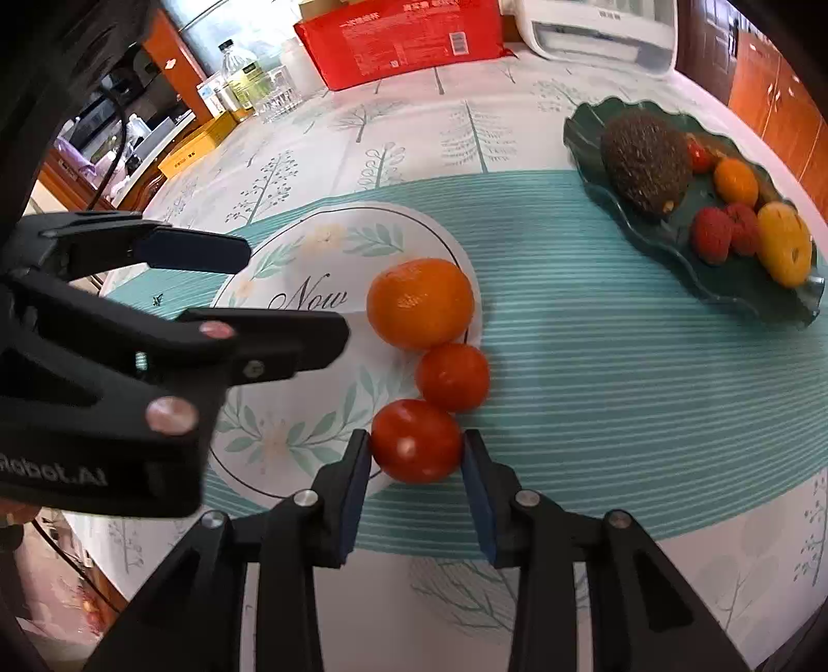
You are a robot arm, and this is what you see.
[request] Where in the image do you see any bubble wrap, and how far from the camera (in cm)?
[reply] no bubble wrap in view
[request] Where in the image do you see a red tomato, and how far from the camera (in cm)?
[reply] (x=453, y=377), 11.7 centimetres
